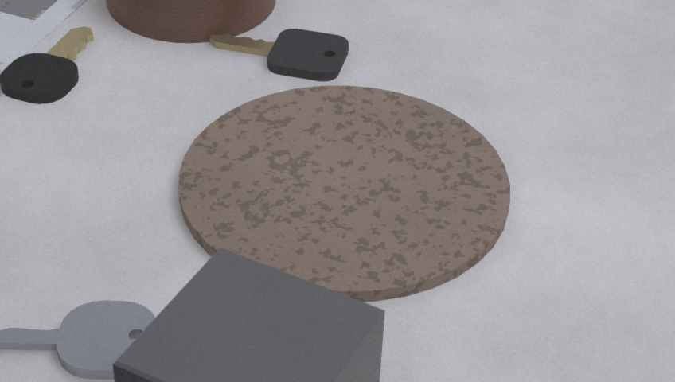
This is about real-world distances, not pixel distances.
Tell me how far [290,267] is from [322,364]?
82mm

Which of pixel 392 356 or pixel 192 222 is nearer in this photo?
pixel 392 356

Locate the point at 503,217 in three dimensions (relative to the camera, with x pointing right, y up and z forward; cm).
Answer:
(4.7, -0.8, 36.5)

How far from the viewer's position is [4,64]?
1.395 ft

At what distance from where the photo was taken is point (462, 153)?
1.274 feet

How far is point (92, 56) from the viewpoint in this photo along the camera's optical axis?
43.2 cm

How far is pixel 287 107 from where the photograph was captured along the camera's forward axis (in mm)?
405

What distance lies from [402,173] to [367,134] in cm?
2.2

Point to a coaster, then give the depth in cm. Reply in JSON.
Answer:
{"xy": [347, 189], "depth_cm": 37.3}

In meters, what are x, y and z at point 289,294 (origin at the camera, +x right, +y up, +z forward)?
(-0.011, -0.023, 0.282)

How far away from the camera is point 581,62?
1.438 ft

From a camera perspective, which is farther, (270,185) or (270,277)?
(270,185)

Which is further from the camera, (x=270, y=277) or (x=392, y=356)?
(x=392, y=356)

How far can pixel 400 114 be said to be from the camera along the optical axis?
40.3cm

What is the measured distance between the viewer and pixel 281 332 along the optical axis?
0.27m

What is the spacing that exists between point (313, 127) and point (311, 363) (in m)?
0.14

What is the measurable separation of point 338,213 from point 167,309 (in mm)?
97

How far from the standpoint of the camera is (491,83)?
0.43 meters
